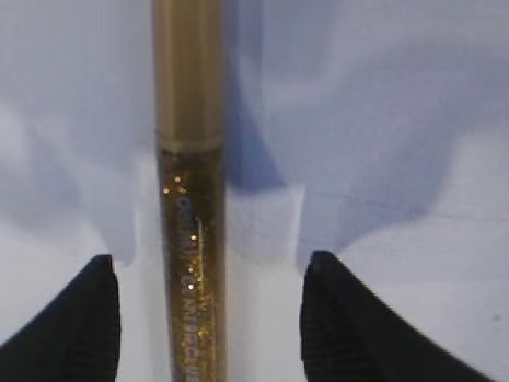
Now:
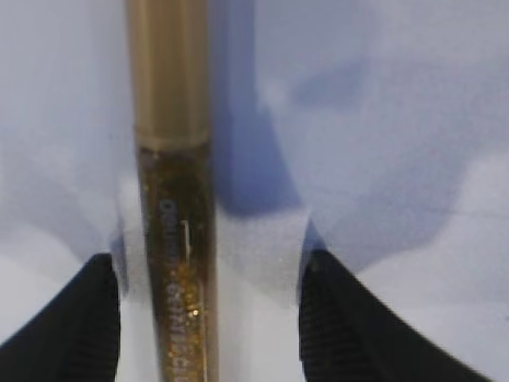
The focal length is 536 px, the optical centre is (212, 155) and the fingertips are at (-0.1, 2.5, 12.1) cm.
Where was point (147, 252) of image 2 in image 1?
[163, 244]
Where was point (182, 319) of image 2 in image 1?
[194, 309]
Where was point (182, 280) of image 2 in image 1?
[194, 272]
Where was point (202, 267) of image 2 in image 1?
[212, 262]
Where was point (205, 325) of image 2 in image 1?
[214, 317]
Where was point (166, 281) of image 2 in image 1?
[181, 273]
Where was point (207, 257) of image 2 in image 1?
[217, 252]
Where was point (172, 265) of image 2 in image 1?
[186, 258]
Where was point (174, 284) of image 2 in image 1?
[187, 275]
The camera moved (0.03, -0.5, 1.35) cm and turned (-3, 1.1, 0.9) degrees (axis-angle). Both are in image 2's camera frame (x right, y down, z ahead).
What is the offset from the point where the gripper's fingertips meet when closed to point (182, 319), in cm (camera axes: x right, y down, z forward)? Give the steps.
Match in image 1: (194, 309)
Lens distortion: small
Without the rotation = (194, 309) rotated by (3, -1.1, -0.9) degrees = (186, 279)
Parallax in y = 279 - 319 = -40 px
Pixels from centre = 279 - 155 = 124 px
Depth = (focal length · move down - pixels from centre · move ahead) / parallax = (536 · (-0.5) - 124 · 1.35) / (-40) = (-268 - 167.4) / (-40) = -435.4 / (-40) = 10.9 cm
Right of the camera = (x - centre x) · depth / focal length = (182 - 212) · 10.9 / 536 = -0.6 cm
Down from the camera = (y - centre y) · depth / focal length = (319 - 155) · 10.9 / 536 = 3.3 cm
From the fingertips = (right, down, depth) - fingertips = (-0.6, 3.3, 10.9) - (-0.1, 2.5, 12.1) = (-0.5, 0.8, -1.2) cm
Between the fingers? yes
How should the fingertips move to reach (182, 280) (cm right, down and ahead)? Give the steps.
Match in image 1: (194, 272)
Lens distortion: small
Without the rotation = (194, 272) rotated by (3, -1.1, -0.9) degrees = (186, 243)
Parallax in y = 243 - 280 = -37 px
Pixels from centre = 243 - 155 = 88 px
Depth = (focal length · move down - pixels from centre · move ahead) / parallax = (536 · (-0.5) - 88 · 1.35) / (-37) = (-268 - 118.8) / (-37) = -386.8 / (-37) = 10.5 cm
Right of the camera = (x - centre x) · depth / focal length = (182 - 212) · 10.5 / 536 = -0.6 cm
Down from the camera = (y - centre y) · depth / focal length = (280 - 155) · 10.5 / 536 = 2.4 cm
From the fingertips = (right, down, depth) - fingertips = (-0.6, 2.4, 10.5) - (-0.1, 2.5, 12.1) = (-0.5, -0.1, -1.6) cm
Between the fingers? yes
